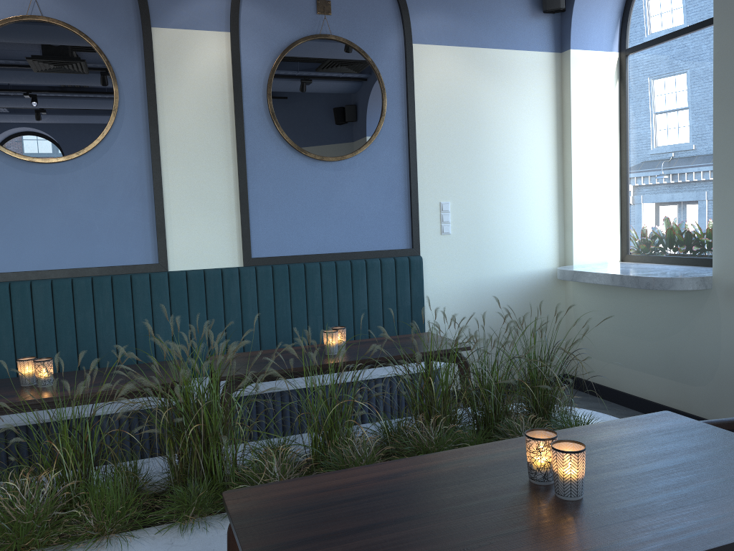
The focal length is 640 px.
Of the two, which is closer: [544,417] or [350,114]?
[544,417]

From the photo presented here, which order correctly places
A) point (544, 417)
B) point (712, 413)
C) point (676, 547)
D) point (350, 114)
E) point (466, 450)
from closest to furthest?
point (676, 547)
point (466, 450)
point (544, 417)
point (712, 413)
point (350, 114)

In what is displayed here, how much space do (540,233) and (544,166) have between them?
1.73 feet

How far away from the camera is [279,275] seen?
4276mm

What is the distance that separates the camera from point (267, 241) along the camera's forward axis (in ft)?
14.1

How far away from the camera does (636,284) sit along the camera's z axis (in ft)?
13.3

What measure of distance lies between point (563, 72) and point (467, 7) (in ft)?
3.09

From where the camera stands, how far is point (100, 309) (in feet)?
12.8

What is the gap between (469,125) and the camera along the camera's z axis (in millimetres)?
4793

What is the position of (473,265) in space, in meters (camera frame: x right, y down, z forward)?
(0.82, -0.07, 4.88)

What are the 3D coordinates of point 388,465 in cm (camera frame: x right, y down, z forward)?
(6, 51, 172)

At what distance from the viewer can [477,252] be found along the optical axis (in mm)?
4884

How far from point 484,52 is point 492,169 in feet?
2.88

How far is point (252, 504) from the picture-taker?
59.7 inches

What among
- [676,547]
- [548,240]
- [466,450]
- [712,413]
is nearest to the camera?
[676,547]

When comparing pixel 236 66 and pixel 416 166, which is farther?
pixel 416 166

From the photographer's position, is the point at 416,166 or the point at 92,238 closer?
the point at 92,238

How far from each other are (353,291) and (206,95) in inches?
64.2

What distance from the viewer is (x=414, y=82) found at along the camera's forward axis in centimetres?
461

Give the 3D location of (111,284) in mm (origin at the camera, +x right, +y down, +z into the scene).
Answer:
(-1577, 55, 3922)

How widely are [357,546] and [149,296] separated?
3.05 metres

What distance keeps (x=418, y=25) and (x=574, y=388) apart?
3.06m

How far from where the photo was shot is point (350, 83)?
4.43m
